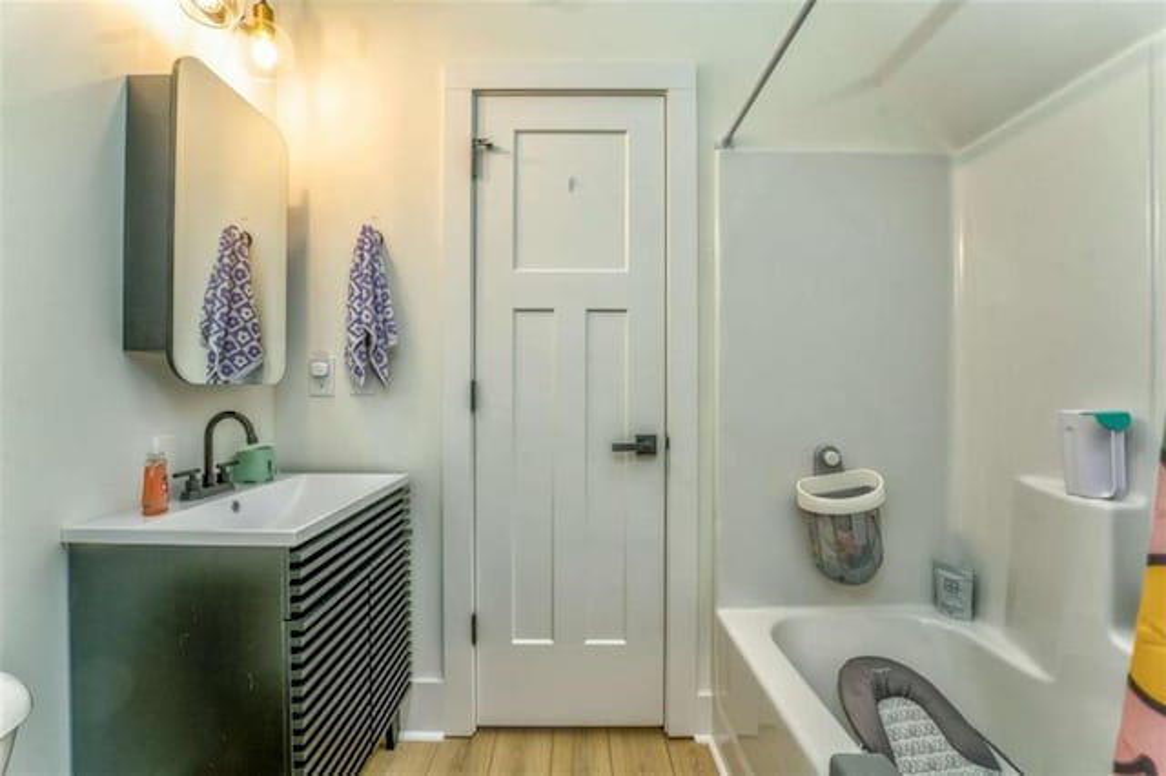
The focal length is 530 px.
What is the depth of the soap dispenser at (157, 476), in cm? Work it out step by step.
Opposite edges: (155, 436), (155, 516)
Real span ≈ 19.6 cm
Apparent span = 516 - 436 = 80 px
Distance = focal length * real span / apparent span = 530 * 19.6 / 80 = 129.8 cm
